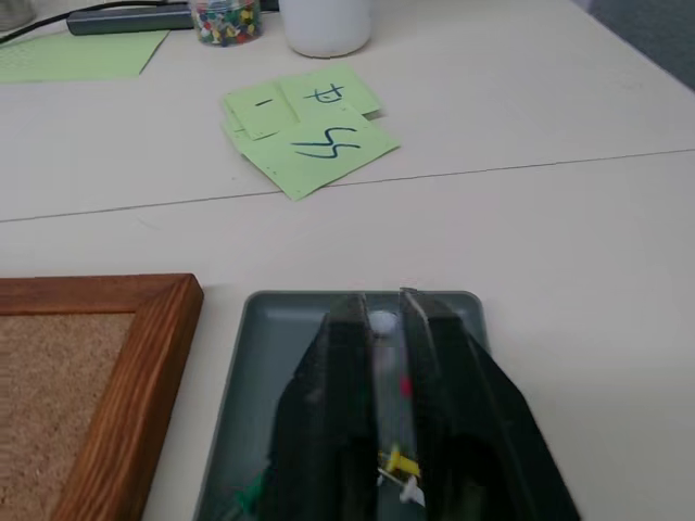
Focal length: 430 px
Operator: Would you say the spot at pixel 375,282 is behind the spot at pixel 413,149, depth-wise, from the camera's view?
Robot: Nope
Operator: Camera distance of the spot at pixel 137,197 (cm)?
Robot: 25.0 cm
Operator: How far into the scene is the spot at pixel 654,88, counting from the camera (cm)?
Robot: 30.4 cm
Operator: Which is at a greater distance from the camera, the spot at pixel 554,164 or the spot at pixel 214,21?
Robot: The spot at pixel 214,21
Operator: From the camera, how far is the spot at pixel 389,271 (cm)?
Robot: 20.4 cm
